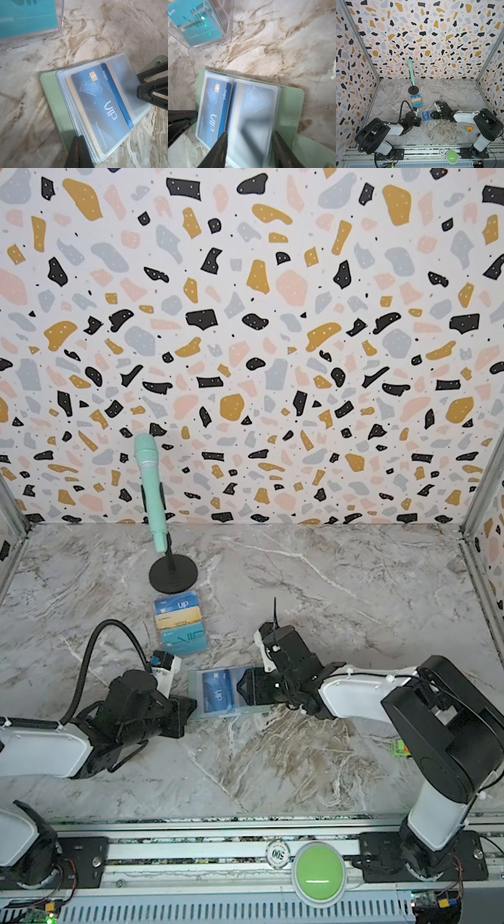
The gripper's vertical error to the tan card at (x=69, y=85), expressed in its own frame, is 4.5cm up.
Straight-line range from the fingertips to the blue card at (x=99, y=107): 4.2cm.
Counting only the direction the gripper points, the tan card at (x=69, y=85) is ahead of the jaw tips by 3.0cm.
